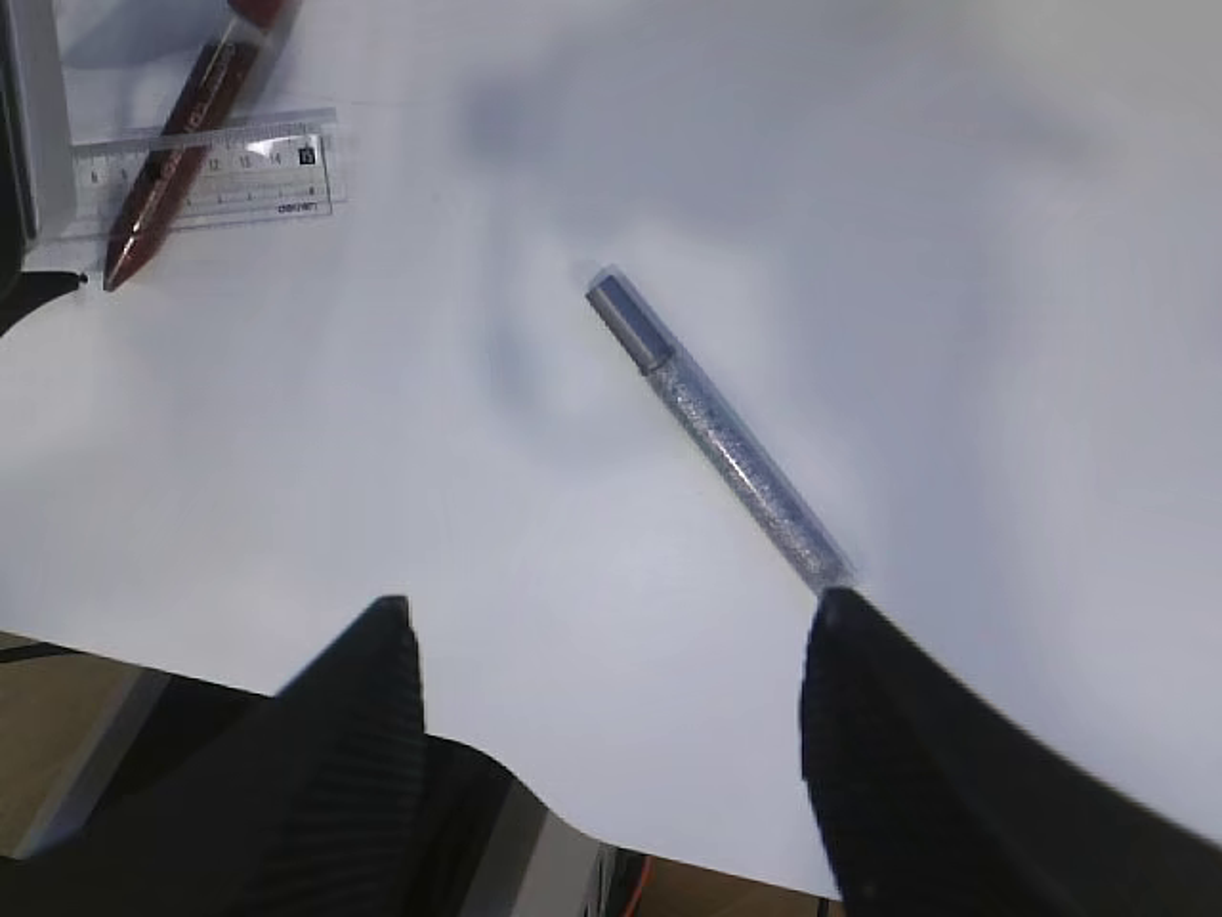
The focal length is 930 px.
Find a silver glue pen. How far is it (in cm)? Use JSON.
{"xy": [676, 377], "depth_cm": 29.9}
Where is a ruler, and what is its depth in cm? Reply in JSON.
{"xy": [270, 167], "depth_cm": 30.8}
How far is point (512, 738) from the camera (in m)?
0.34
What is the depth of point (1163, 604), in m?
0.31
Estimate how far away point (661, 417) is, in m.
0.31
